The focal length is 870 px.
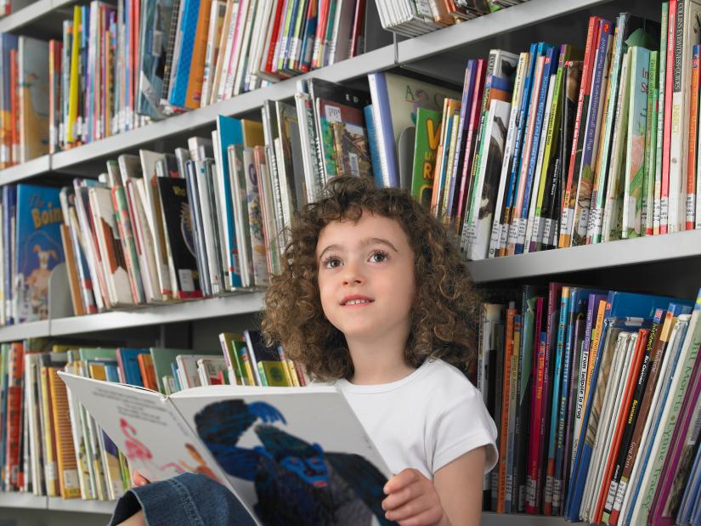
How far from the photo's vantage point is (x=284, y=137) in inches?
55.5

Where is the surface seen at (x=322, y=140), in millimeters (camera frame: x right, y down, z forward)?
(-43, -189, 1345)

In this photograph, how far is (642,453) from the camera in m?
1.00

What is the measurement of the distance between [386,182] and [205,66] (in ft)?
1.71

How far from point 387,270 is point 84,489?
993 millimetres

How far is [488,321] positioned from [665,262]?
0.99ft

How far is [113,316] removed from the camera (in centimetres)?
179

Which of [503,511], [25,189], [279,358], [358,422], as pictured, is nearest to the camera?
[358,422]

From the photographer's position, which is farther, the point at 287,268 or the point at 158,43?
the point at 158,43

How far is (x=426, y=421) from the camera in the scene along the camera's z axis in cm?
111

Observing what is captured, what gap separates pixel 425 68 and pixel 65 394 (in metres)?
1.09

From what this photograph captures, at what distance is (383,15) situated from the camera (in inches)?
49.3

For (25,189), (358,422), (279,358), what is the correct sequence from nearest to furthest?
(358,422)
(279,358)
(25,189)

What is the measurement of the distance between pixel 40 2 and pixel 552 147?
142cm

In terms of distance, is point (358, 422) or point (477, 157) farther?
point (477, 157)

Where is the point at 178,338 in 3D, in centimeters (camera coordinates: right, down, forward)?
(-41, 18, 208)

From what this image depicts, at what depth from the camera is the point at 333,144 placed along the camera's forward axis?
1352 millimetres

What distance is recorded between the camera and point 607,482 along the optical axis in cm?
105

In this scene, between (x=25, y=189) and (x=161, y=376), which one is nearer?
(x=161, y=376)

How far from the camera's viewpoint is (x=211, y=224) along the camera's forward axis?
1.53 meters

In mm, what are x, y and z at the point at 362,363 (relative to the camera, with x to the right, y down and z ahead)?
(17, 140, 1221)

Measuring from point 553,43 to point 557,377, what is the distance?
51cm

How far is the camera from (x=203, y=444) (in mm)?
939
